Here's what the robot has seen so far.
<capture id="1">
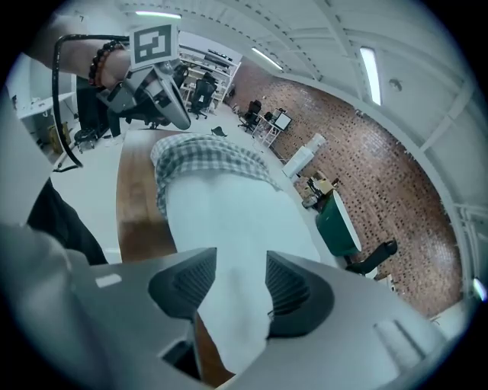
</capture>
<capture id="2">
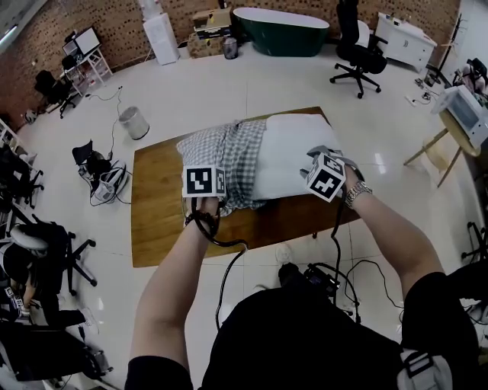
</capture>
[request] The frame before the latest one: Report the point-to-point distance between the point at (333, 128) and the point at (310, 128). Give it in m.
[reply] 0.67 m
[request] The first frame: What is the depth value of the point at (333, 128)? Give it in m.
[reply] 2.35 m
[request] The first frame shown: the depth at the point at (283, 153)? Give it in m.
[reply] 3.63 m
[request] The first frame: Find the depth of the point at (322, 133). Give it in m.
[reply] 2.59 m
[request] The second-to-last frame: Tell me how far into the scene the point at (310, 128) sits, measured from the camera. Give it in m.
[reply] 2.85 m
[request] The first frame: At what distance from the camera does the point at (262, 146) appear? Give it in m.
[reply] 3.72 m
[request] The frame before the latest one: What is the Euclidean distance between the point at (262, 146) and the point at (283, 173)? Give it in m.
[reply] 1.31 m
